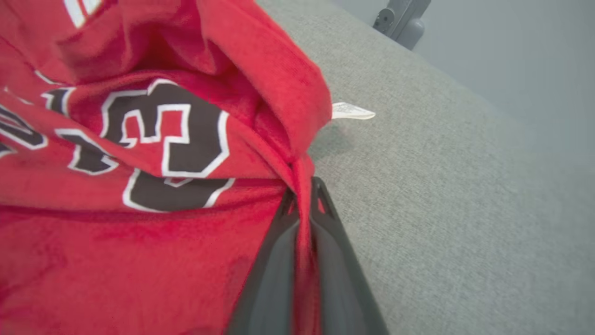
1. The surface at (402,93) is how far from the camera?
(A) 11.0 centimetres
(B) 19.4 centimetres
(B)
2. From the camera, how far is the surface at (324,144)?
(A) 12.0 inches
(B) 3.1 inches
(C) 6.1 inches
(C)
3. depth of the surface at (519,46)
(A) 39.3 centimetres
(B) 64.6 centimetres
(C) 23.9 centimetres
(A)
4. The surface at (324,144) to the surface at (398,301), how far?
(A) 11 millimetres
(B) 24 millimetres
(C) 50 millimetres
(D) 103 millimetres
(D)
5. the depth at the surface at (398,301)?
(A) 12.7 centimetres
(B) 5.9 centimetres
(A)
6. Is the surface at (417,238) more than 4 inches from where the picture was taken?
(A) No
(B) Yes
(B)
